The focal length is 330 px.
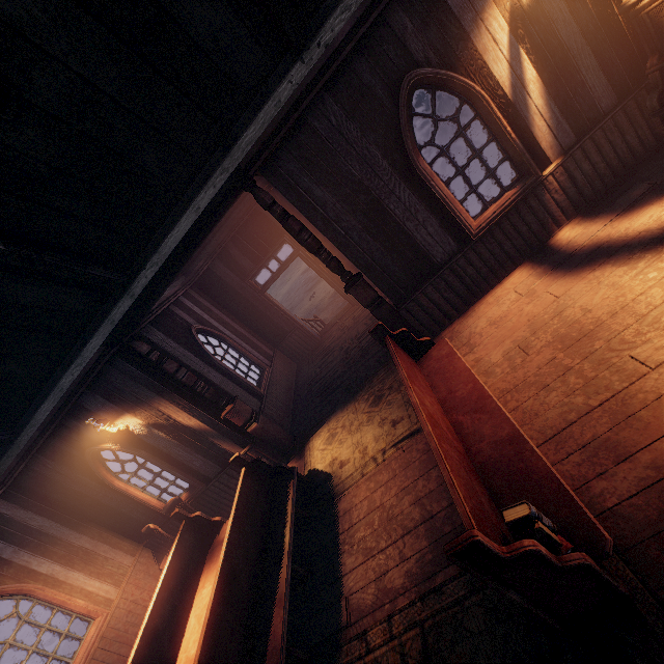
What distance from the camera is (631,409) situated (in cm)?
280

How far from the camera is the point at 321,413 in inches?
272

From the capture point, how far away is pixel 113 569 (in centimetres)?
689

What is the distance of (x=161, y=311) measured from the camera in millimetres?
7160

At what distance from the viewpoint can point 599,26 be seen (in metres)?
4.01

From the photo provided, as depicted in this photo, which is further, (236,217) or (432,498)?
(236,217)

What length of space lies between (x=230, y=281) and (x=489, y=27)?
735 cm

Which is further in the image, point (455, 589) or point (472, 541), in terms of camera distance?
point (455, 589)

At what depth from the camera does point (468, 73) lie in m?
4.15

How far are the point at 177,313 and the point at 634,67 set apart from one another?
8.69 m

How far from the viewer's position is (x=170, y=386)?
19.6ft

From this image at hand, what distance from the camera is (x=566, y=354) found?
11.8 ft

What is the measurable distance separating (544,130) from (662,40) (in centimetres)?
123

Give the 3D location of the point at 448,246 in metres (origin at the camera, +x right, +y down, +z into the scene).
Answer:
(1.77, -1.30, 5.04)

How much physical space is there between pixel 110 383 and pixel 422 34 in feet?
22.6

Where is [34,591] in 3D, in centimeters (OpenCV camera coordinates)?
(-520, 455, 581)

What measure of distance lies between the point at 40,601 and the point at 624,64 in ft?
39.6

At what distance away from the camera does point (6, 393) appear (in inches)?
216

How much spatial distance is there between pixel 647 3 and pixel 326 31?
3.42m

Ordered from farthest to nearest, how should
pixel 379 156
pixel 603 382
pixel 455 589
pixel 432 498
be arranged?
pixel 379 156 > pixel 432 498 > pixel 603 382 > pixel 455 589

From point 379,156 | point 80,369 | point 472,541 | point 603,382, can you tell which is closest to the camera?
point 472,541

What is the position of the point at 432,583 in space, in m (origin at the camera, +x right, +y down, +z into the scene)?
(0.94, 2.36, 3.11)
